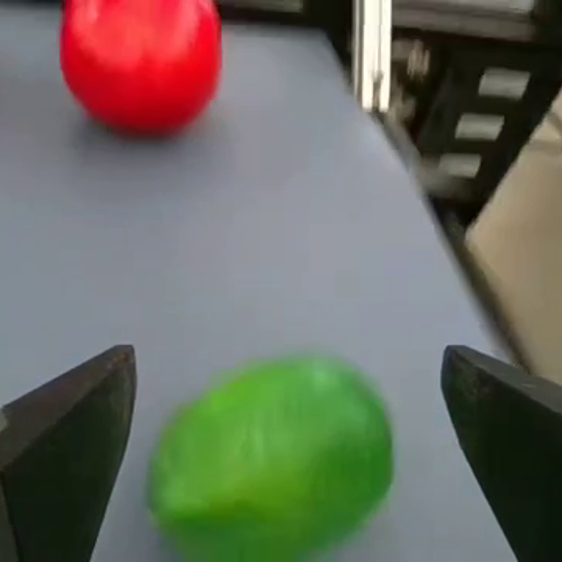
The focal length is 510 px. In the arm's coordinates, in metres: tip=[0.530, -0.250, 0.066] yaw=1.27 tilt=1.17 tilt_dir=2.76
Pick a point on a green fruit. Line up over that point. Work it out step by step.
Green fruit: at (270, 478)
Spot straight below the gripper: (266, 423)
Offset right in the picture ≈ 0.001 m
Offset up in the picture ≈ -0.012 m
Picture right, in the arm's axes = (cos(yaw), sin(yaw)) = (cos(1.27), sin(1.27)) = (0.296, 0.955)
Picture up, in the arm's axes = (-sin(yaw), cos(yaw)) = (-0.955, 0.296)
Move = offset right * picture right + offset up * picture up = 0.001 * (0.296, 0.955) + (-0.012) * (-0.955, 0.296) = (0.012, -0.003) m
Goal = tip + move = (0.530, -0.250) + (0.012, -0.003) = (0.542, -0.253) m
Length of the move = sqrt(0.012^2 + (-0.003)^2) = 0.012 m
Lined up before moving (within 0.02 m)? 0.012 < 0.02, so yes
